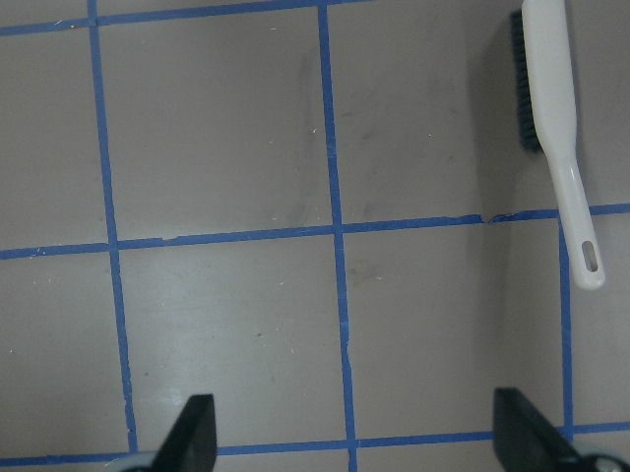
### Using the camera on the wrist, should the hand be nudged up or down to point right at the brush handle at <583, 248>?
Head up to aim at the brush handle at <583, 248>.

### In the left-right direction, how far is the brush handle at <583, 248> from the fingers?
I'd say 0.221 m to the right.

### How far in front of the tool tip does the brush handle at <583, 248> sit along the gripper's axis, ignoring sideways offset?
Estimated 0.248 m.

